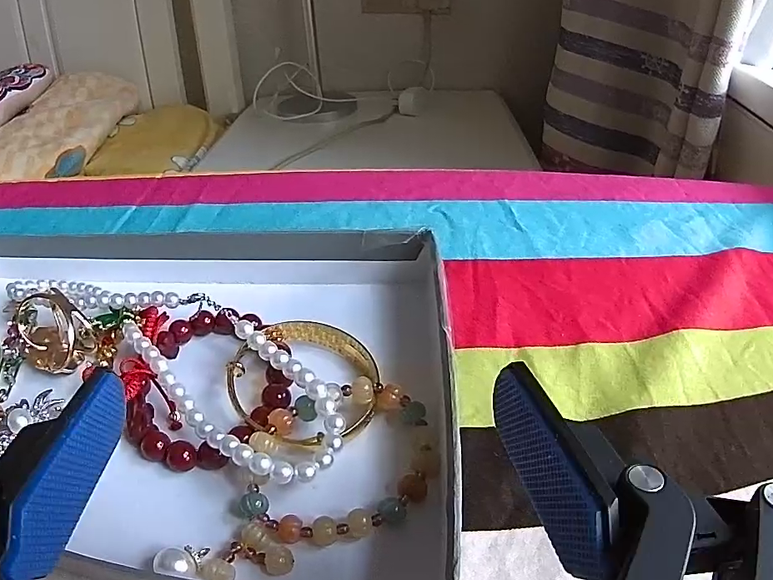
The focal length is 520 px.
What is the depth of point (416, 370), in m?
0.202
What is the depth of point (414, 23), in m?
0.937
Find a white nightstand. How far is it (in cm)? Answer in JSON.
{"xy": [467, 128], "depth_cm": 80.5}
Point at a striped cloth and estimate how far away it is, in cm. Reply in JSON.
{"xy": [722, 328], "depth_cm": 19.6}
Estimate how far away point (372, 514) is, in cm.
15.2
